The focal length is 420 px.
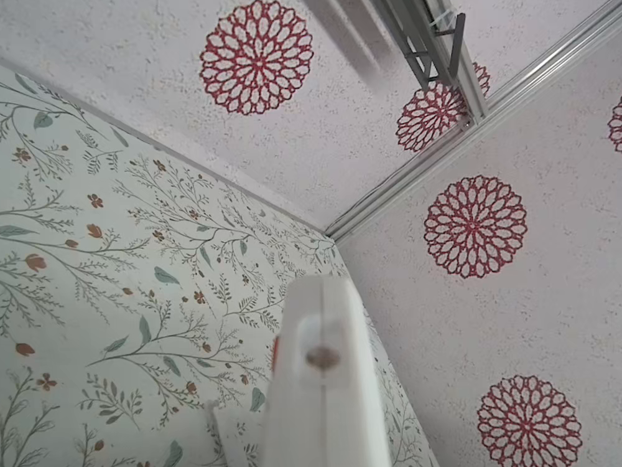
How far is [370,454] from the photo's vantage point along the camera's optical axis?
5.8 cm

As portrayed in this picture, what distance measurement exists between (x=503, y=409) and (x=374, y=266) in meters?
0.39

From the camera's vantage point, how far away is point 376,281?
96.2cm

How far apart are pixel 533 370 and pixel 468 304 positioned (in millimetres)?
164

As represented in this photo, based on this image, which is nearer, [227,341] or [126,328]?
[126,328]

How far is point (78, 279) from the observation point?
1.201ft

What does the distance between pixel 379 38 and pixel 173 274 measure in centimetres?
46.8

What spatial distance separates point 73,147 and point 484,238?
2.402 feet

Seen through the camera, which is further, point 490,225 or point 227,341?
point 490,225

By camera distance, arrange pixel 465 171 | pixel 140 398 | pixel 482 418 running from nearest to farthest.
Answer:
pixel 140 398, pixel 482 418, pixel 465 171

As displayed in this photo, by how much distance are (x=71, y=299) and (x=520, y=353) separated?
2.430 ft

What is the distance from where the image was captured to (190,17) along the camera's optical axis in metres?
0.54

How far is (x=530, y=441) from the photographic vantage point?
0.72m

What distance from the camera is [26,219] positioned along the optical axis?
36.2 centimetres

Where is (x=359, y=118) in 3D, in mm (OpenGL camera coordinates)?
(88, 197, -788)

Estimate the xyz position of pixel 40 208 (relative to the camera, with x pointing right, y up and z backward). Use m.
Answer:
(-0.239, 0.020, -0.380)

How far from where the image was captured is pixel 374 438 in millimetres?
60

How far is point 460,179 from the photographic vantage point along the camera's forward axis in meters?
0.91

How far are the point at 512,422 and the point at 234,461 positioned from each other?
587mm

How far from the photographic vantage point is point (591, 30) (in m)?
0.81

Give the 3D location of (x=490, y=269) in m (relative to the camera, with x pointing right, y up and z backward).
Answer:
(0.361, -0.071, -0.831)

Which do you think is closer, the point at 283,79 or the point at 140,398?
the point at 140,398

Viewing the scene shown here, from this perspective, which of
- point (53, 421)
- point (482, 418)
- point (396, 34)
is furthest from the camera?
point (482, 418)
